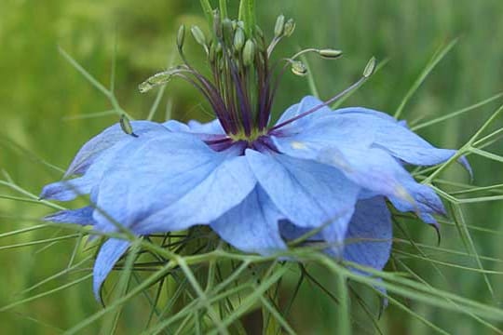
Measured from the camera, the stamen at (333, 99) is 13.0 cm away.
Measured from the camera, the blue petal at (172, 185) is 11.5 cm away.
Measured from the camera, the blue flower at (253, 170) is 11.7 cm away.
